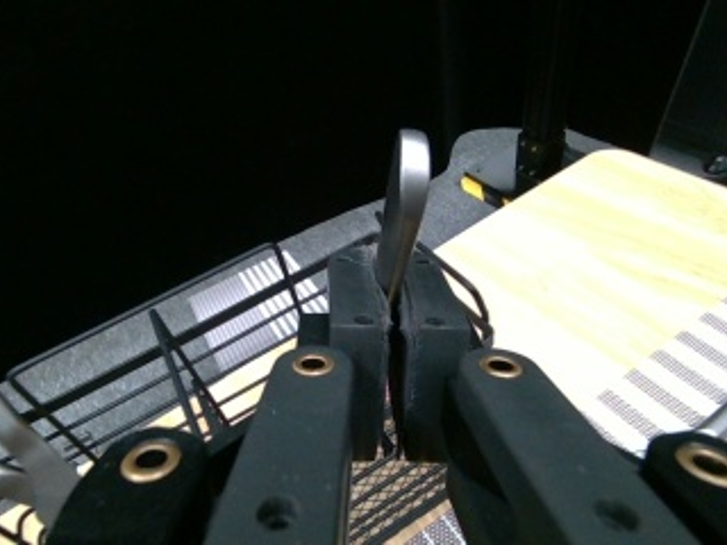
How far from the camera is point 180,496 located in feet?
0.167

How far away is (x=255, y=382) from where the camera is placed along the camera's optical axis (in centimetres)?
32.6

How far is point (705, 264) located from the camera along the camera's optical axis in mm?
349

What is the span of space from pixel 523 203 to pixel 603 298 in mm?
118

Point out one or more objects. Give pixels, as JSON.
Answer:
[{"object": "utensil", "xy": [405, 205]}, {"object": "black wire basket", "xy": [198, 341]}]

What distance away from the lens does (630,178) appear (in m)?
0.428

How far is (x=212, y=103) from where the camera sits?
0.903m

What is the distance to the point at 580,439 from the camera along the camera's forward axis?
59 millimetres

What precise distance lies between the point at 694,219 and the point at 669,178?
0.179ft

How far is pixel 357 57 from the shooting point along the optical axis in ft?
3.361

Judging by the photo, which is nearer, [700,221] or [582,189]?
[700,221]

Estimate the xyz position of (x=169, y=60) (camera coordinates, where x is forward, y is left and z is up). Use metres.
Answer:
(0.820, 0.331, 0.362)

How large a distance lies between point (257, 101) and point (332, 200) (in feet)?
1.040

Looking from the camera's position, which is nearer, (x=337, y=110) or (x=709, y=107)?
(x=337, y=110)

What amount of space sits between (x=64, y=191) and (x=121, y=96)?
19.4 cm

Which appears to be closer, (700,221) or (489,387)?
(489,387)

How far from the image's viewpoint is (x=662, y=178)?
1.383 ft

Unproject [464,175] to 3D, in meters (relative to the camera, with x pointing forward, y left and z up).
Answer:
(1.442, -0.290, 0.279)
